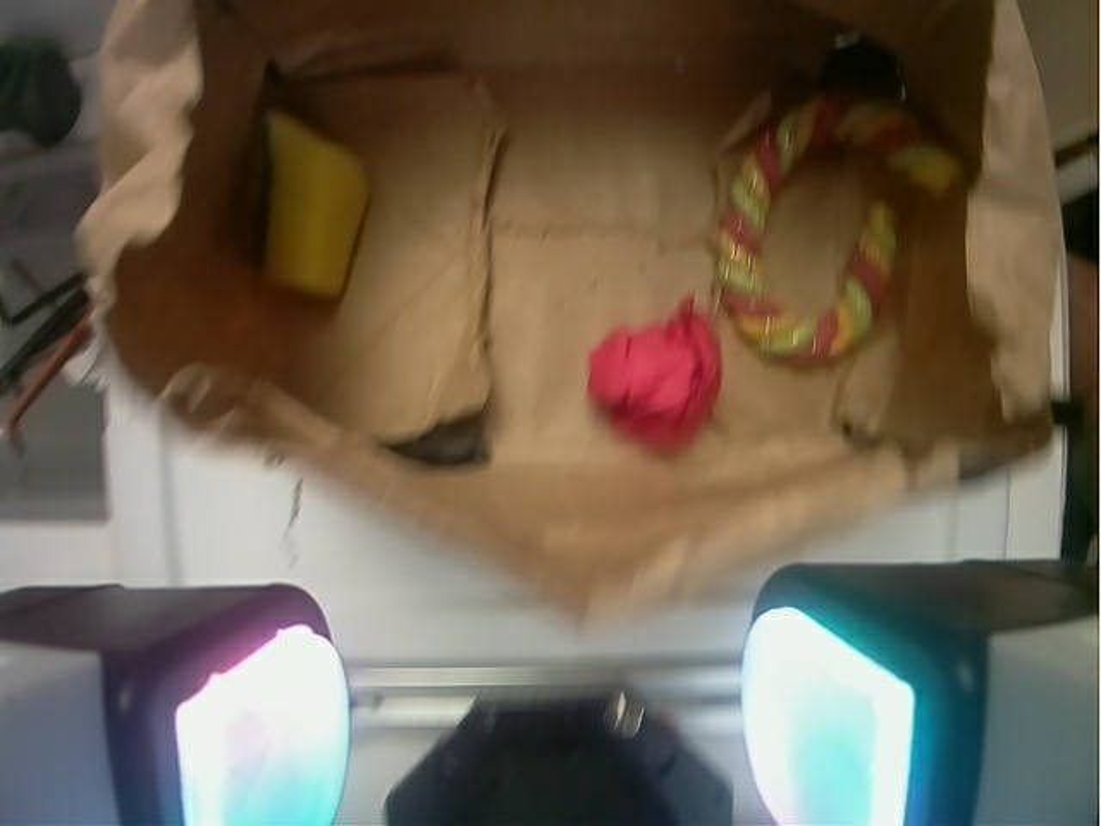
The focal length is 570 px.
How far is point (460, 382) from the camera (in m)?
0.25
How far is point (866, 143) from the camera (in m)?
0.21
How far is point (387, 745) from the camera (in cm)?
23.8
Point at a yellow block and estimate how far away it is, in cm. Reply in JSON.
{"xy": [315, 207], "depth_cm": 22.2}
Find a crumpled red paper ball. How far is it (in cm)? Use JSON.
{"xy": [656, 377], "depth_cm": 21.4}
